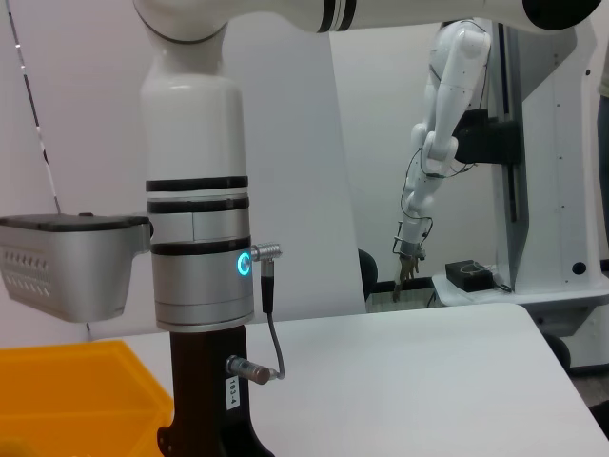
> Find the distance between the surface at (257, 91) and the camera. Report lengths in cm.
74.4 cm
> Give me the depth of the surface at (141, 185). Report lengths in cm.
79.2 cm
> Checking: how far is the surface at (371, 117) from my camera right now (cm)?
246.3 cm
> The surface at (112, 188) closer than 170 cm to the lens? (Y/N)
Y
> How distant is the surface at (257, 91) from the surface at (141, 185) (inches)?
8.1 in
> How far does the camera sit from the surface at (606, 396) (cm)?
186.0 cm
